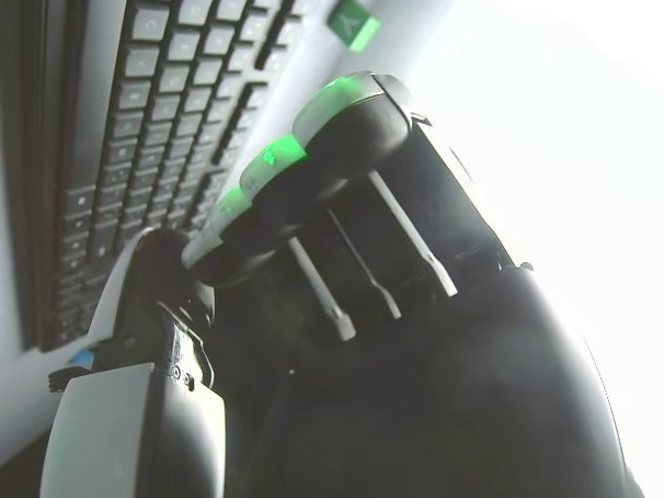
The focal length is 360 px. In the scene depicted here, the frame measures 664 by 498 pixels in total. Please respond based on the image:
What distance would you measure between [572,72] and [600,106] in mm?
48

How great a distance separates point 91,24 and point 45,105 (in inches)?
1.78

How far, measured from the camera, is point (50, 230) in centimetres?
23.3

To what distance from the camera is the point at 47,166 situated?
195 millimetres

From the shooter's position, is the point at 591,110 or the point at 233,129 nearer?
the point at 233,129

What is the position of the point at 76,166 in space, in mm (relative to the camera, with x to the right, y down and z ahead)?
(-134, -43, 200)

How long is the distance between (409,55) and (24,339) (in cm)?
50.6

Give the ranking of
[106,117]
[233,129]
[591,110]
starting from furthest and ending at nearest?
[591,110] > [233,129] > [106,117]

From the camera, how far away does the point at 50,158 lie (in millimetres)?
192

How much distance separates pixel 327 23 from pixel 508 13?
7.97 inches

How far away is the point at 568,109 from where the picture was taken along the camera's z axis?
1.295ft

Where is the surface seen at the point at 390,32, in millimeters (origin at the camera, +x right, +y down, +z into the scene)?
(67, -246, 421)

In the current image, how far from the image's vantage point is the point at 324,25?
334 mm

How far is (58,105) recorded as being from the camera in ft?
0.565

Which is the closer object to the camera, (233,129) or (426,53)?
(233,129)

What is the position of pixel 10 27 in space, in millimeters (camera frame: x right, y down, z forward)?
(-122, -84, 145)

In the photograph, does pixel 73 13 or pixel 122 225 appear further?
pixel 122 225

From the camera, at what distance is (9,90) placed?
0.537ft

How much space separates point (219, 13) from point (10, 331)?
0.320 m

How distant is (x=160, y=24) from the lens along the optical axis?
0.547ft

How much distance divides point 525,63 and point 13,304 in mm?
535

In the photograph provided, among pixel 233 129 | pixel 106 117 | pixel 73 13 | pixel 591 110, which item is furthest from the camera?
pixel 591 110

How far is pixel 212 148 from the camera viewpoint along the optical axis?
10.70 inches
